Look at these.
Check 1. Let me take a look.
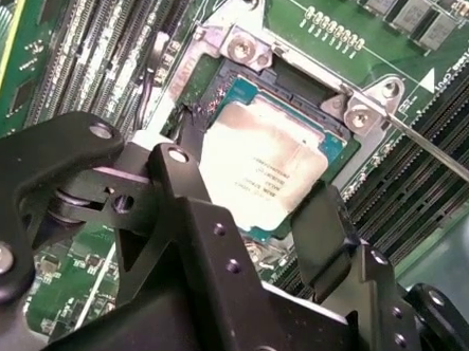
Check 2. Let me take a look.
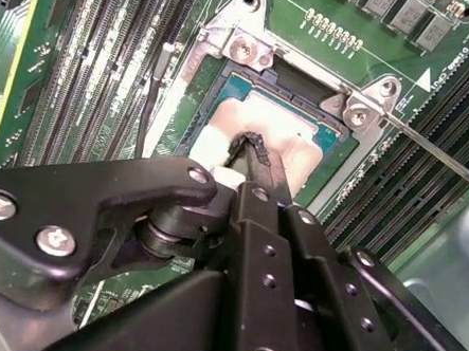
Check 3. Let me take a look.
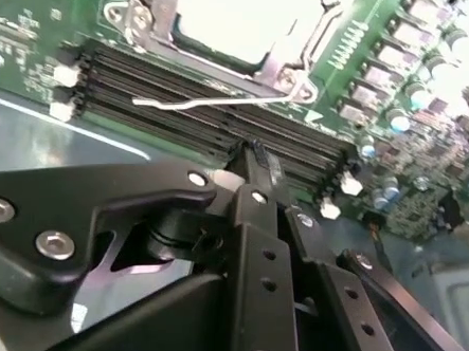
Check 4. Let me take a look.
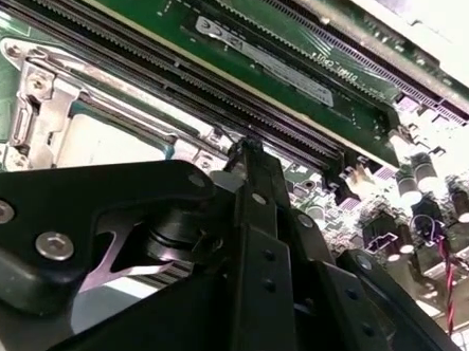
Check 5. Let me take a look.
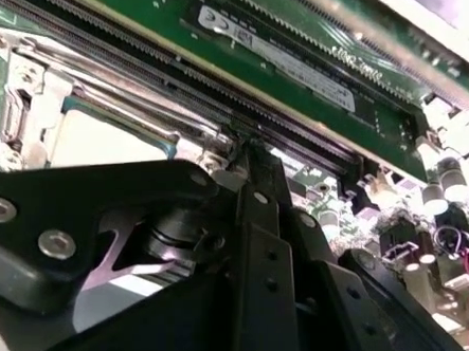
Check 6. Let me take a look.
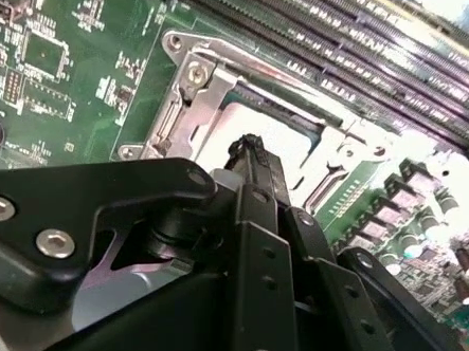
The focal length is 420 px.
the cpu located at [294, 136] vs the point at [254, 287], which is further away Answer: cpu located at [294, 136]
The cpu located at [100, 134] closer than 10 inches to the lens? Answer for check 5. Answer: yes
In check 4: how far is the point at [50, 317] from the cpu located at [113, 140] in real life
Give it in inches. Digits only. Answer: 4.1
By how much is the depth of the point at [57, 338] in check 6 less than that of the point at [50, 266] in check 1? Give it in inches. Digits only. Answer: 4.7
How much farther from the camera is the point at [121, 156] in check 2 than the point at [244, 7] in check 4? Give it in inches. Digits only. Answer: 1.1
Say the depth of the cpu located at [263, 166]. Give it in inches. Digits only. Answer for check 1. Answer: 5.9
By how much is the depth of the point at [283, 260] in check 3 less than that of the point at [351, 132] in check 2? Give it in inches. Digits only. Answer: 2.4
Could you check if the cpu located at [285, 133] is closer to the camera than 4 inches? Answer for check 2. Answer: no
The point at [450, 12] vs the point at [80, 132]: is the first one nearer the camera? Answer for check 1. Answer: no
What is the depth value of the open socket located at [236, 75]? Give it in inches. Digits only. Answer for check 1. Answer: 5.5
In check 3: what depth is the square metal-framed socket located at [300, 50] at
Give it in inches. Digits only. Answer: 7.3
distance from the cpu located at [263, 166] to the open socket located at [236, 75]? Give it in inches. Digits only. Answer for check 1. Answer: 1.3
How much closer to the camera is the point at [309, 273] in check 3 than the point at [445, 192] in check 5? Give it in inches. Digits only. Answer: 1.8
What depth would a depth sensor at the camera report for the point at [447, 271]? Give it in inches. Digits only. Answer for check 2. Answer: 6.8
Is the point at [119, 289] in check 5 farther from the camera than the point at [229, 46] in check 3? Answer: yes
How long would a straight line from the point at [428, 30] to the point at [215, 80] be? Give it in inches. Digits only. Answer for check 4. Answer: 3.6
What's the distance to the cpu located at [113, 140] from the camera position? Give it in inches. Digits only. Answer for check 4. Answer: 6.5
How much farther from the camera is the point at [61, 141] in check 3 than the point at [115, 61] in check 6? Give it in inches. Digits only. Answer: 1.8
